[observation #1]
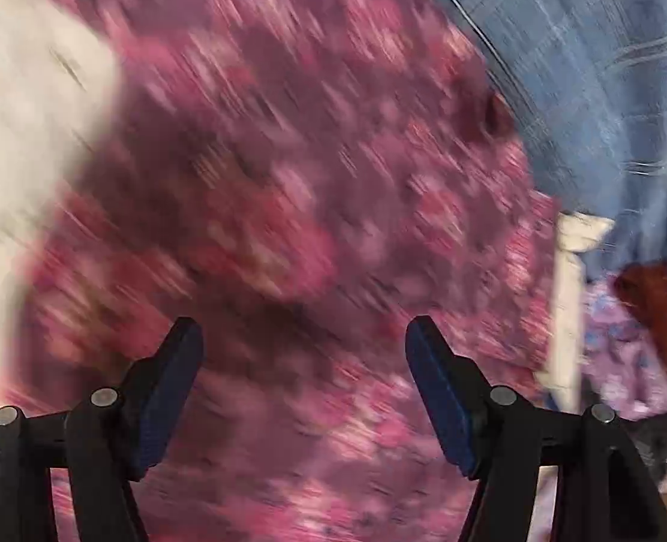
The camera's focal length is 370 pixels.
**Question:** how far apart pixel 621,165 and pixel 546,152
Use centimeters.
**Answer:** about 14.4 centimeters

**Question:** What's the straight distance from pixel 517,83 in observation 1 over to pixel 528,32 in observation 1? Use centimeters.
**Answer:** about 6.1 centimeters

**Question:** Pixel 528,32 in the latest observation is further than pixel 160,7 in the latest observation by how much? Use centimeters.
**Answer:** about 13.1 centimeters

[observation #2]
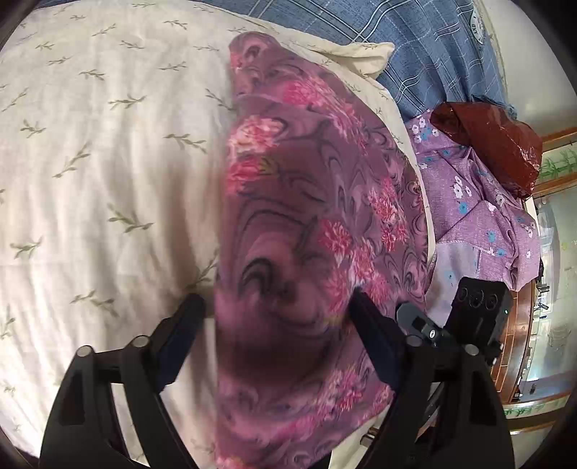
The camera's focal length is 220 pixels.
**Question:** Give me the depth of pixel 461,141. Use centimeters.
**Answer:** about 38.2 centimeters

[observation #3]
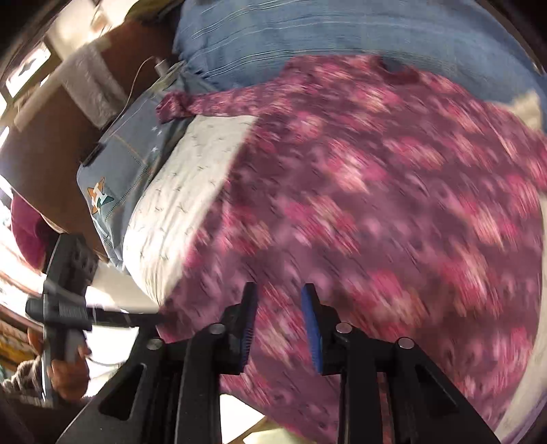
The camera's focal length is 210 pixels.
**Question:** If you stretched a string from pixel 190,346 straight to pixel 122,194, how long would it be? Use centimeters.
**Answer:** about 46.6 centimeters

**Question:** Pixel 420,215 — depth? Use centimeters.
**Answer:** about 15.6 centimeters

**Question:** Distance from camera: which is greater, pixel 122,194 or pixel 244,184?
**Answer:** pixel 122,194

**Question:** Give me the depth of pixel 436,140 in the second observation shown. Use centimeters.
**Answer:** about 40.9 centimeters

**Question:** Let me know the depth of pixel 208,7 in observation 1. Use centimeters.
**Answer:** about 15.9 centimeters

